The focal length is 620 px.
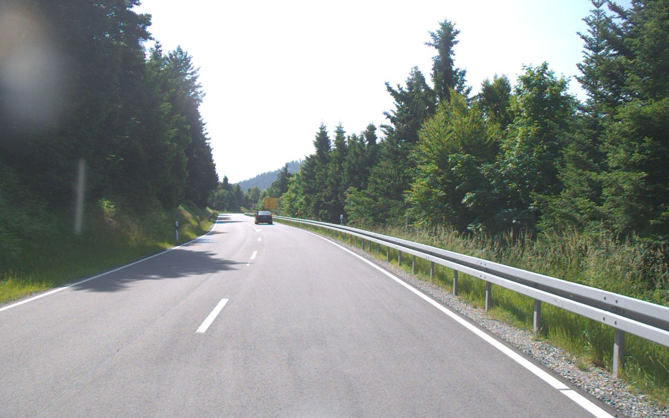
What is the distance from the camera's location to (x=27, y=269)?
1638cm

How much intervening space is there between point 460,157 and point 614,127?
1345cm

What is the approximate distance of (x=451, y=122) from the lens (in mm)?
33578

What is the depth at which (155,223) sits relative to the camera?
39584 mm

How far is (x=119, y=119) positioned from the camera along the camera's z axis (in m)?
28.5

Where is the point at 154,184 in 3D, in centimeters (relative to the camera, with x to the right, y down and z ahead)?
(-1099, -145, 3765)

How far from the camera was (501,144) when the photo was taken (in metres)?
32.1

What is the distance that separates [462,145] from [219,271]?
19448 millimetres

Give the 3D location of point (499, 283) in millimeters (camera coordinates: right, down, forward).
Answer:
(2460, 1060, 9168)

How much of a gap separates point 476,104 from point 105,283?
2392 centimetres

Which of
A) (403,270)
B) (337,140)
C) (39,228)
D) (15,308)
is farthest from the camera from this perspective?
(337,140)

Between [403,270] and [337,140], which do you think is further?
[337,140]

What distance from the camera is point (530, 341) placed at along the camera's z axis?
751 centimetres

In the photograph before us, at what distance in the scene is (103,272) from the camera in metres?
16.7

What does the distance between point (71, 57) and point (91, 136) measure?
382 centimetres

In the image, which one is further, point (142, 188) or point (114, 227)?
point (142, 188)

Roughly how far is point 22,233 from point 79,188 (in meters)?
5.38

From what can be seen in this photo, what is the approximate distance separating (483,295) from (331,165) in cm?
6842

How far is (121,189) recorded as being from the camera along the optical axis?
3766 cm

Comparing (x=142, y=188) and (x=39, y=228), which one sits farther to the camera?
(x=142, y=188)

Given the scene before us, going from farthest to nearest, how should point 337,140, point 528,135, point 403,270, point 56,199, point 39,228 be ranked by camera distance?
point 337,140, point 528,135, point 56,199, point 39,228, point 403,270

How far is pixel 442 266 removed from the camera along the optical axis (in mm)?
14113

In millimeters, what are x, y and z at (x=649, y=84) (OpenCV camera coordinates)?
(7956, -2991, 15585)
